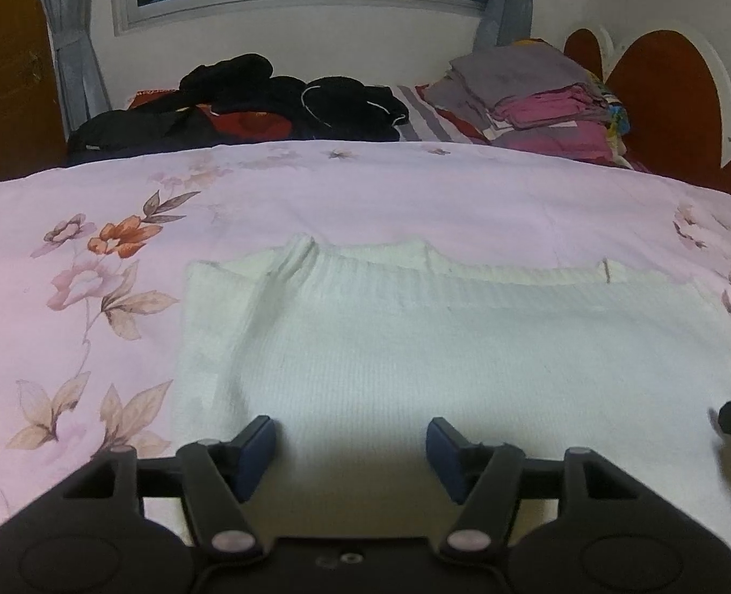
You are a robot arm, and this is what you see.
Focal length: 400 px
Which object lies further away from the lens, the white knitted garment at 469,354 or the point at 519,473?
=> white knitted garment at 469,354
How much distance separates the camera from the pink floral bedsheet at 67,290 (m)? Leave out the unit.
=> 0.212
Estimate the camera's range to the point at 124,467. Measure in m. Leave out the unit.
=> 0.077
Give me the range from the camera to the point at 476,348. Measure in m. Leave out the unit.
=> 0.204
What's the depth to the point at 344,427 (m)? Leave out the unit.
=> 0.167
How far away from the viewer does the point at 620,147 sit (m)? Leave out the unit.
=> 1.164
